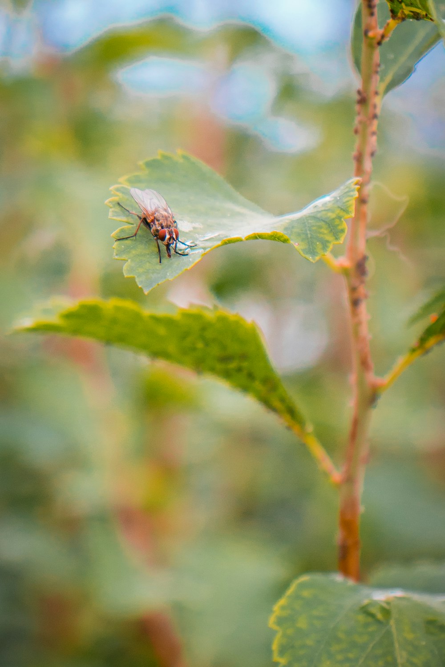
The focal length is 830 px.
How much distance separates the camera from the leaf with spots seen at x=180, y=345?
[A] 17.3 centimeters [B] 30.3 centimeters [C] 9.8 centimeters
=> C
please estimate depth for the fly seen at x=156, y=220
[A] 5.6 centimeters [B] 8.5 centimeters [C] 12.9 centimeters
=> B
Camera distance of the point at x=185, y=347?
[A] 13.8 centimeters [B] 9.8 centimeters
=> B
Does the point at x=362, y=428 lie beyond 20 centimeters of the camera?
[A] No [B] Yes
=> A
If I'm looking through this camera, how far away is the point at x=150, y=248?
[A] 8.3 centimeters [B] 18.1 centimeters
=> A
